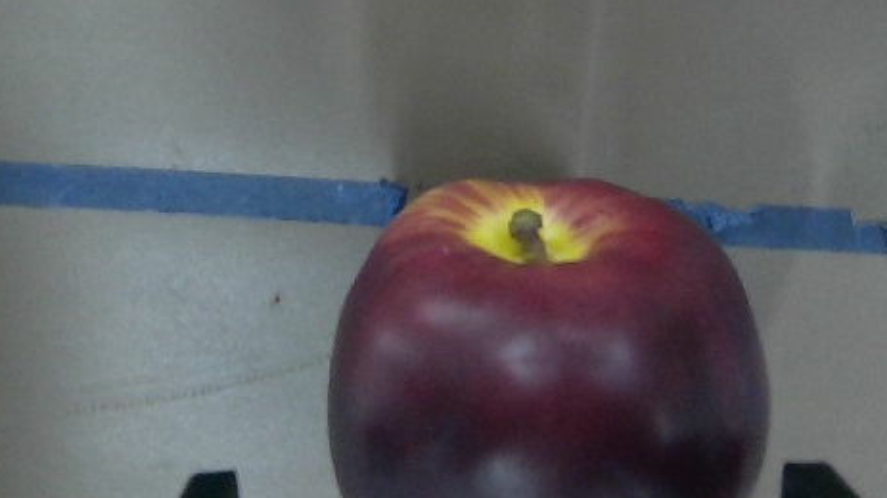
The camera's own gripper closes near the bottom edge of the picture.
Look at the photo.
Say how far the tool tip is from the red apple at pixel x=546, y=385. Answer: It's 40 millimetres.
